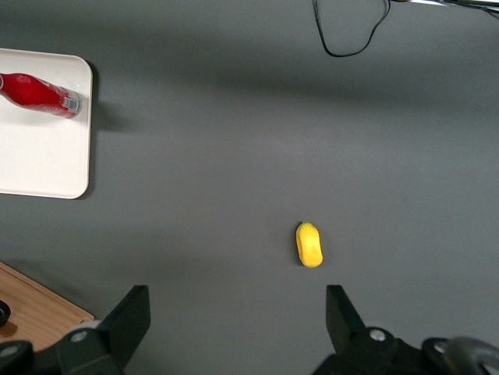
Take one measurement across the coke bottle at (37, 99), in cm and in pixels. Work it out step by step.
True size ≈ 4.9 cm
Edge pixels: (35, 110), (43, 80)
Size in the image = √((43 - 35)² + (110 - 80)²) = 31 px
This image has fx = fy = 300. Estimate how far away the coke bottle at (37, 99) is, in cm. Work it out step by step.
Distance from the camera = focal length · true size / size in the image = 300 · 4.9 / 31 = 47.4 cm
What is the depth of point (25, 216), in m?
0.59
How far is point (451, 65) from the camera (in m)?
0.58
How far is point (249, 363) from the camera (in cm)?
62.6
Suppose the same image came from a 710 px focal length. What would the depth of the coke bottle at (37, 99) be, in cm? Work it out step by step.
Distance from the camera = focal length · true size / size in the image = 710 · 4.9 / 31 = 112.2 cm
